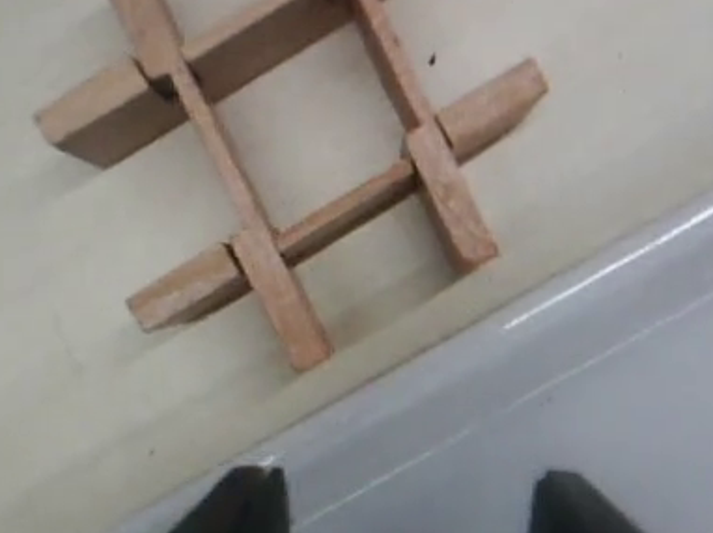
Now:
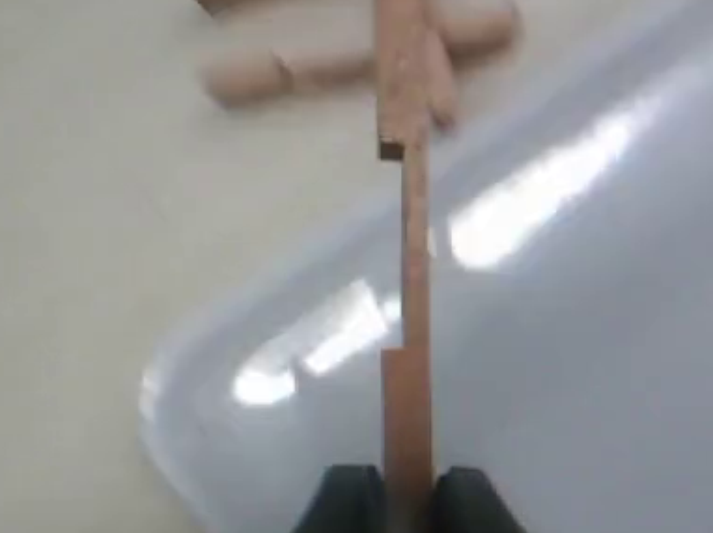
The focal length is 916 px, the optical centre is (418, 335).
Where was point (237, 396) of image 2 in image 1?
out of view
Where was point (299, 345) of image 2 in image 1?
hidden
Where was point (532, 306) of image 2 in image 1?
hidden
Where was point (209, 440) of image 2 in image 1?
out of view
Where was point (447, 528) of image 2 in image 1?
on the gripper
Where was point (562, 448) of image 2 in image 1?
out of view
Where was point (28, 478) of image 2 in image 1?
out of view
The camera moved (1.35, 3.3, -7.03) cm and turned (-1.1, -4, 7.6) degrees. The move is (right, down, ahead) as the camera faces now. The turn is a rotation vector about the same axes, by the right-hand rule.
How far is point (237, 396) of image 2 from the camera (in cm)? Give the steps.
In image 1: out of view, so can't triangulate
Estimated depth: about 24.0 cm
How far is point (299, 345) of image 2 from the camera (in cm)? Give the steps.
In image 1: hidden, so can't triangulate
Estimated depth: about 23.9 cm
